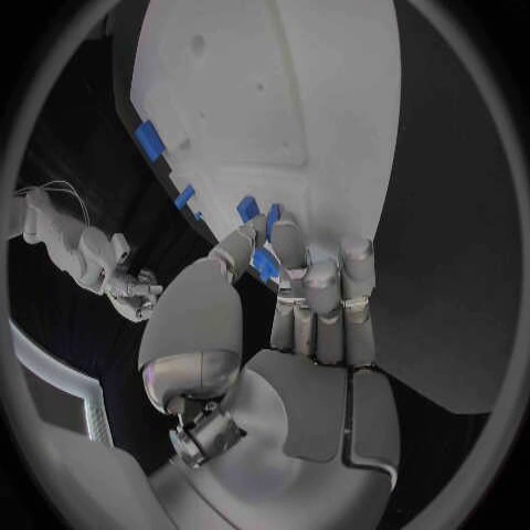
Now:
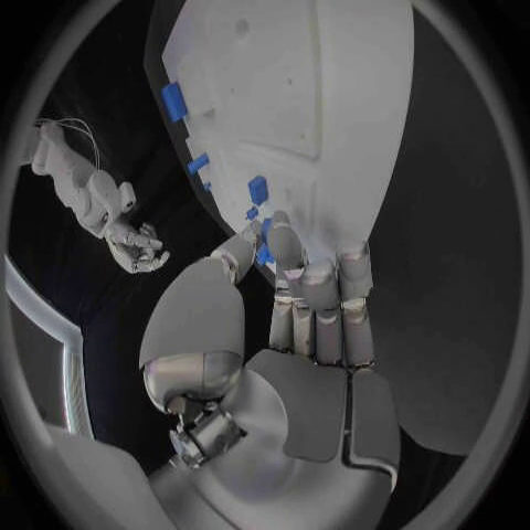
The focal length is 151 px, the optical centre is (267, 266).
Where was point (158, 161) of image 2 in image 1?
[147, 201]
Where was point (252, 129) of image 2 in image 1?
[231, 150]
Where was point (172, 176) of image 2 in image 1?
[163, 212]
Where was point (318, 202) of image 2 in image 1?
[314, 209]
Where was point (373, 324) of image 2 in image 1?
[390, 313]
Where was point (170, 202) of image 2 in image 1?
[166, 238]
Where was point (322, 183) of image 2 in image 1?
[315, 188]
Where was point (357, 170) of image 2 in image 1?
[351, 166]
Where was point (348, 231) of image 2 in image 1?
[350, 231]
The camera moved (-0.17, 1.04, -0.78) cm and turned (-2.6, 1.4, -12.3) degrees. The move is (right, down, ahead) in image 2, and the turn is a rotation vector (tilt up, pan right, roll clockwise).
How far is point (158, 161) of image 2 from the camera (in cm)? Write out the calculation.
Match in image 1: (147, 201)
Lens distortion: too large to triangulate
Depth by eye: about 75.6 cm
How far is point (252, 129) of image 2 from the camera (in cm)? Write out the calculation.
Match in image 1: (231, 150)
Lens distortion: too large to triangulate
Depth by eye: about 11.9 cm
